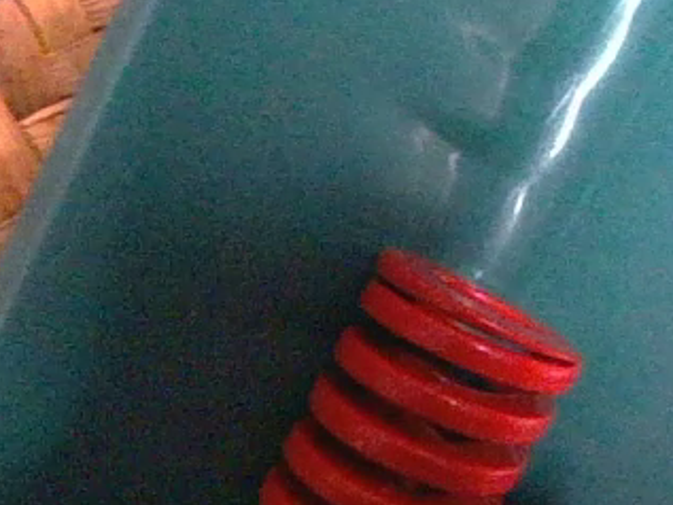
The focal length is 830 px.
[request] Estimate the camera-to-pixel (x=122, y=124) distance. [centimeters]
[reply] 8.5 cm
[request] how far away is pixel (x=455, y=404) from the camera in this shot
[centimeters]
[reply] 9.7 cm
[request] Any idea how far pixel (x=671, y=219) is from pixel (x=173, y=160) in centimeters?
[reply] 6.4 cm
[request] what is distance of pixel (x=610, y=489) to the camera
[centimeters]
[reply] 10.6 cm
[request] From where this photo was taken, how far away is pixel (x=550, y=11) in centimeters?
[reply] 11.3 cm
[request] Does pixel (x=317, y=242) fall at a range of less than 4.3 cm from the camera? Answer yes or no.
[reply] No
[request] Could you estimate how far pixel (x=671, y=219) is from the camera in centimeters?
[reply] 10.7 cm
